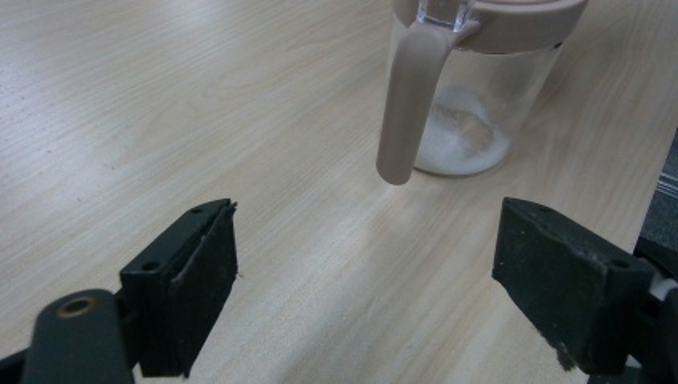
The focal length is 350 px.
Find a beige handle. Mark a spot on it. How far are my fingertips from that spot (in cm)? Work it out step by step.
Where the fingertips would meet: at (368, 215), depth ≈ 11.4 cm
Beige handle: at (429, 40), depth ≈ 12.0 cm
Forward = object depth − fingertip depth = 12.0 − 11.4 = 0.6 cm
Right of the fingertips ≈ 2.2 cm
Down from the fingertips ≈ -6.0 cm
Straight-line distance = √(forward² + right² + down²) = √(0.6² + 2.2² + (-6.0)²) = 6.4 cm
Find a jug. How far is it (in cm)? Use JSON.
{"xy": [477, 48], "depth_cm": 13.5}
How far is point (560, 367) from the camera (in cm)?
13.7
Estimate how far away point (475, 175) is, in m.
0.199
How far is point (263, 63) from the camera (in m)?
0.271
